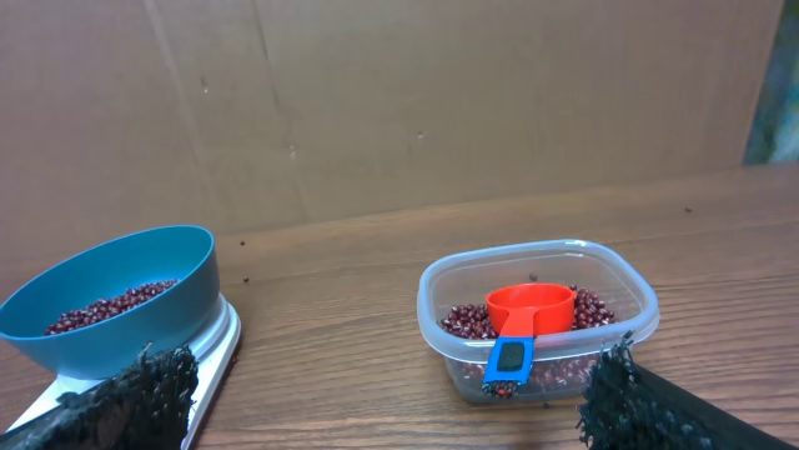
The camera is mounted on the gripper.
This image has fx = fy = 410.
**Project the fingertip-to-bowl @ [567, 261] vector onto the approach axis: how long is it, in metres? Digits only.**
0.223

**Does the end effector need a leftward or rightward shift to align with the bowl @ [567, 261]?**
right

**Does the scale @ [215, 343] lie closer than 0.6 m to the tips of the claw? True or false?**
True.

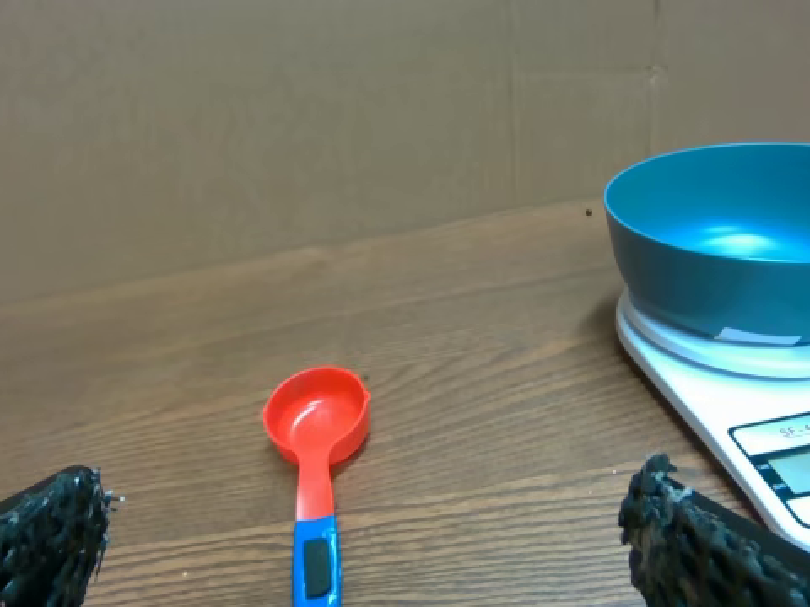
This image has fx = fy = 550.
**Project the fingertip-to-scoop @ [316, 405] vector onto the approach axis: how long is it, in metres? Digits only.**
0.219

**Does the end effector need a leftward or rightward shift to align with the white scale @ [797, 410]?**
right

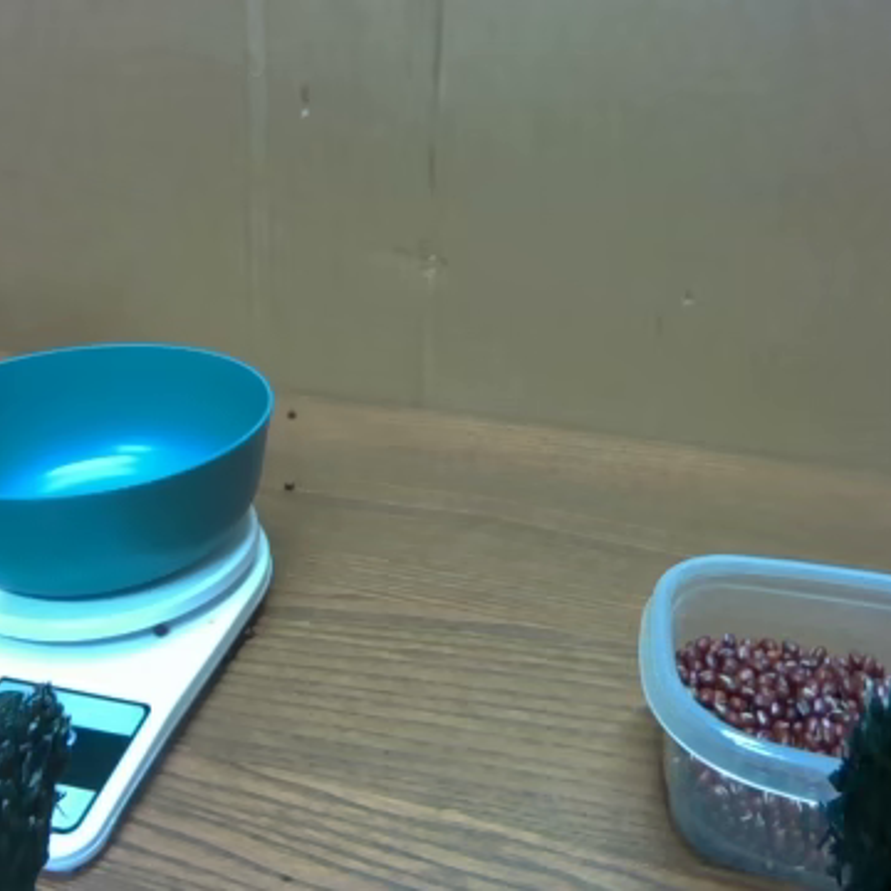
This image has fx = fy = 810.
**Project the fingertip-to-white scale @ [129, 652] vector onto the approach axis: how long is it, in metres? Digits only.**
0.197

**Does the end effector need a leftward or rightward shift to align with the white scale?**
left

